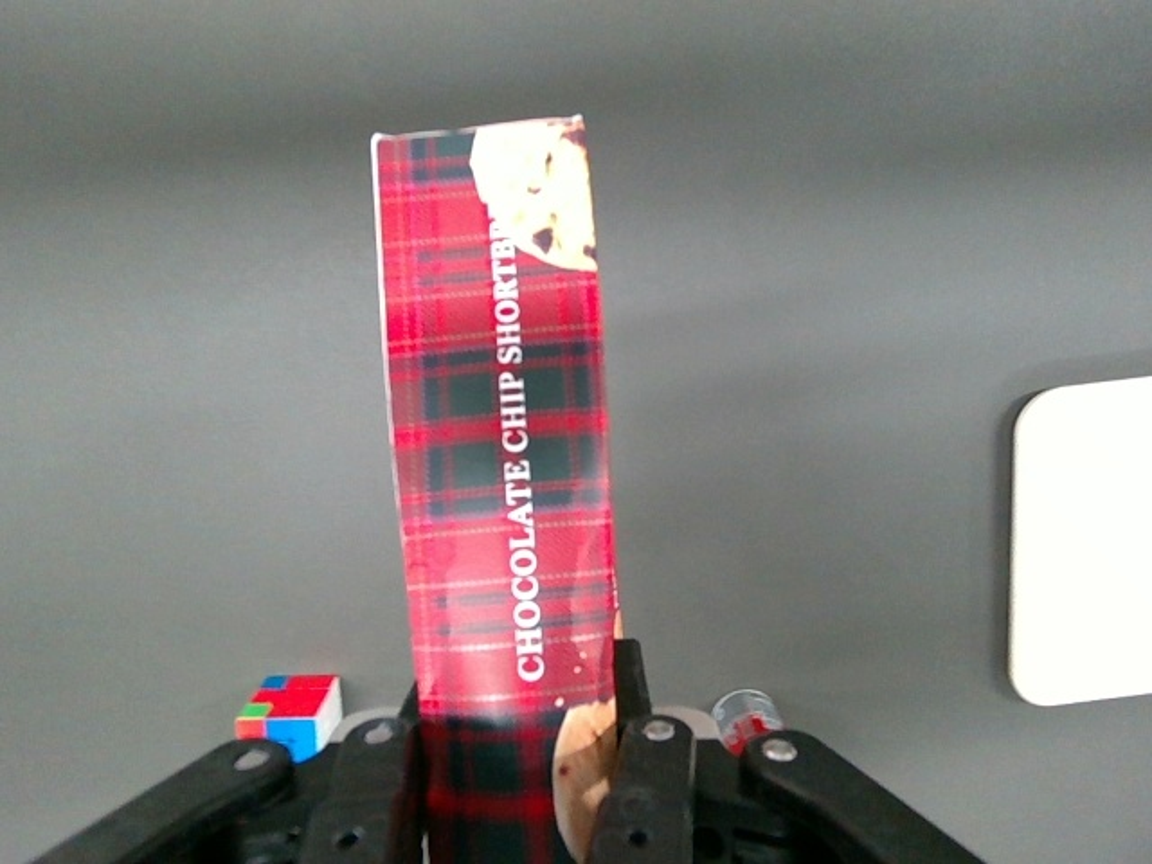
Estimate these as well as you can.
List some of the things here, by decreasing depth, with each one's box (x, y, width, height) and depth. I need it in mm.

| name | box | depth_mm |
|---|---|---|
| white rectangular board | [1010, 378, 142, 328] | 553 |
| red and clear container | [711, 689, 74, 67] | 551 |
| colorful puzzle cube | [236, 675, 108, 86] | 507 |

